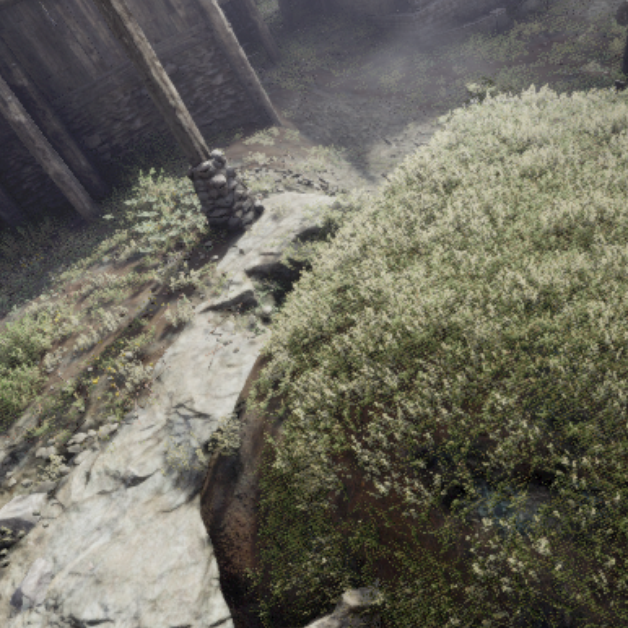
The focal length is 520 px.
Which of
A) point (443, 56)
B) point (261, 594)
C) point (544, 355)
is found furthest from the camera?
point (443, 56)

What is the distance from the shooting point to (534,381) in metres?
4.07

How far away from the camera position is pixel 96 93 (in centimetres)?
1325

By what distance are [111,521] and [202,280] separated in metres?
3.92

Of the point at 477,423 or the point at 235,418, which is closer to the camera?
the point at 477,423

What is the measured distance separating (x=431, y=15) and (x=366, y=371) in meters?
17.7

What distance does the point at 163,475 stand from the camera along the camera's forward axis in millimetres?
5916

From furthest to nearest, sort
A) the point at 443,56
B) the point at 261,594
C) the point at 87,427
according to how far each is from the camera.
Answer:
the point at 443,56 → the point at 87,427 → the point at 261,594

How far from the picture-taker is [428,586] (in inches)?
155

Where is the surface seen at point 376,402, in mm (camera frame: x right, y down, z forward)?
(564, 764, 4572)

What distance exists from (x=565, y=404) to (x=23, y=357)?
762 centimetres

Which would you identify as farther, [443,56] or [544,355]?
[443,56]

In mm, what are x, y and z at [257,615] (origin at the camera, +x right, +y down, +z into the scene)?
(-459, 2585, 4709)

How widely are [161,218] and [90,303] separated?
2405 millimetres

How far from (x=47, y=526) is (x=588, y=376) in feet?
17.9

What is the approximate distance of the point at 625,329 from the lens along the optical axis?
12.9 feet

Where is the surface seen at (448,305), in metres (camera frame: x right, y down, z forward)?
(1.29, -0.09, 4.86)

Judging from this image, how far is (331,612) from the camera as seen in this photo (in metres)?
4.34

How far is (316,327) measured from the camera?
5.89m

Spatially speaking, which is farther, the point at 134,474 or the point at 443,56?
the point at 443,56

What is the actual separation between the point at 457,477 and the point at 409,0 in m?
19.4

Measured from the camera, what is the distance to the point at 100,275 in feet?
31.7

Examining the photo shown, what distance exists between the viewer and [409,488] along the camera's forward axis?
427cm
